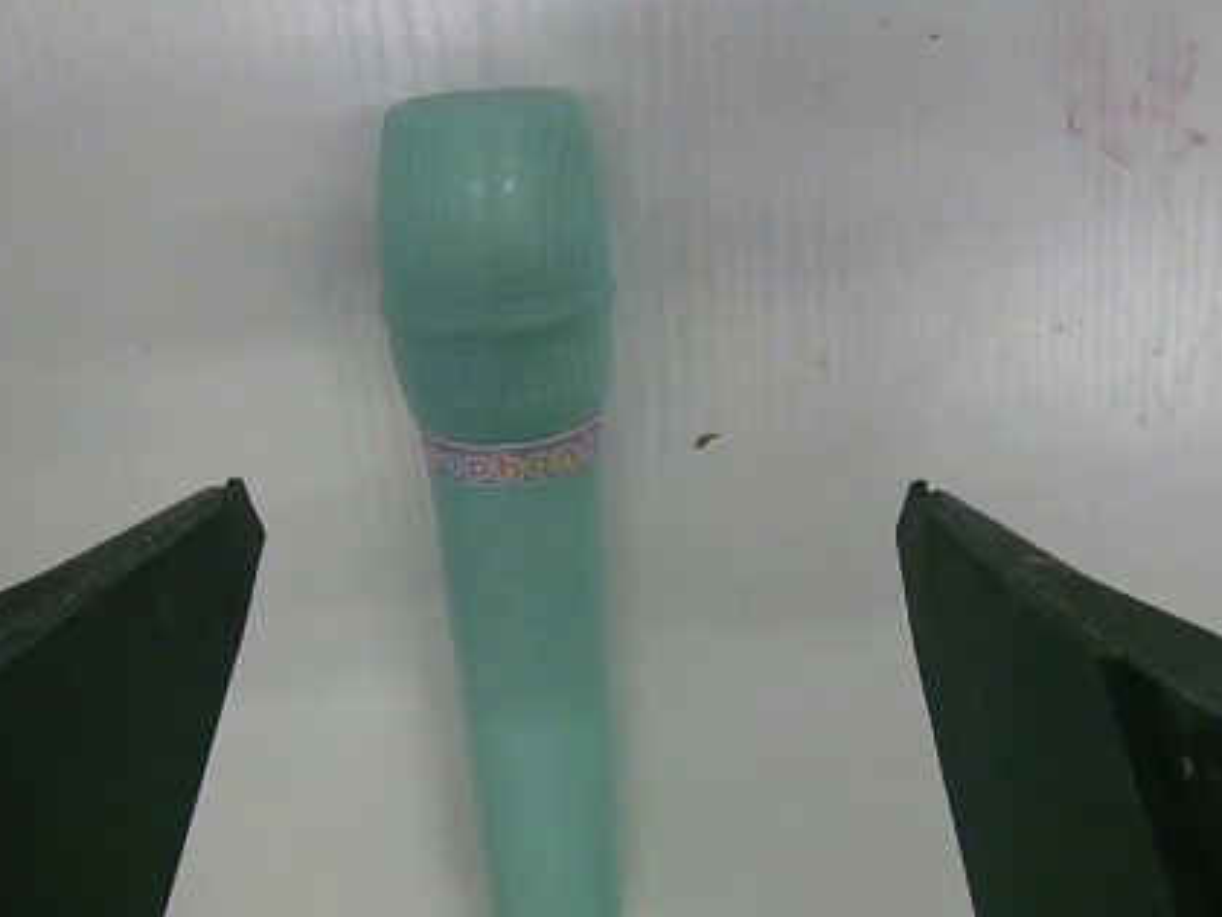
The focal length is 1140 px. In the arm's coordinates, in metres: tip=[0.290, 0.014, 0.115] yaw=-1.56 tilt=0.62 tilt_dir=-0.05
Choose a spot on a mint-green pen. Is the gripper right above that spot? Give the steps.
Mint-green pen: pixel (490, 202)
Going straight down, the gripper lands at: (574, 389)
Error right in the picture ≈ -0.015 m
Error up in the picture ≈ 0.035 m
Picture right, in the arm's axes = (cos(yaw), sin(yaw)) = (cos(-1.56), sin(-1.56)) = (0.011, -1.000)
Picture up, in the arm's axes = (-sin(yaw), cos(yaw)) = (1.000, 0.011)
Move = error right * picture right + error up * picture up = -0.015 * (0.011, -1.000) + 0.035 * (1.000, 0.011) = (0.035, 0.015) m
Goal = tip + move = (0.290, 0.014) + (0.035, 0.015) = (0.325, 0.029) m
Length of the move = sqrt(0.035^2 + 0.015^2) = 0.038 m
Lined up (within 0.02 m)? 0.038 >= 0.02, so no
